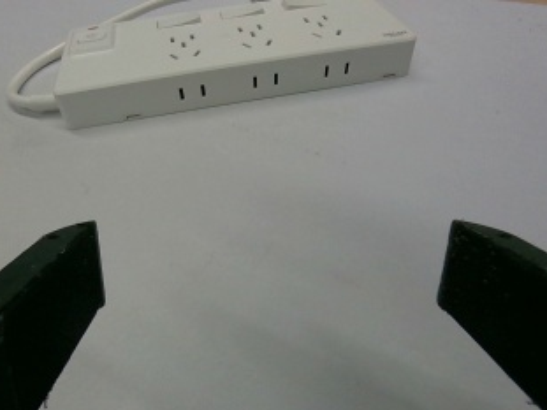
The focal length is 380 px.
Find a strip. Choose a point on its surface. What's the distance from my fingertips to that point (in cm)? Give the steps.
Where the fingertips would meet: at (265, 233), depth ≈ 11.2 cm
Strip: at (233, 53), depth ≈ 22.3 cm
Forward = object depth - fingertip depth = 22.3 - 11.2 = 11.1 cm
Right of the fingertips ≈ -1.0 cm
Down from the fingertips ≈ -9.8 cm
Total distance = √(forward² + right² + down²) = √(11.1² + (-1.0)² + (-9.8)²) = 14.8 cm
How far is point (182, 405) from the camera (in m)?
0.120
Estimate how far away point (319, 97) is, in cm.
23.0
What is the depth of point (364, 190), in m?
0.176
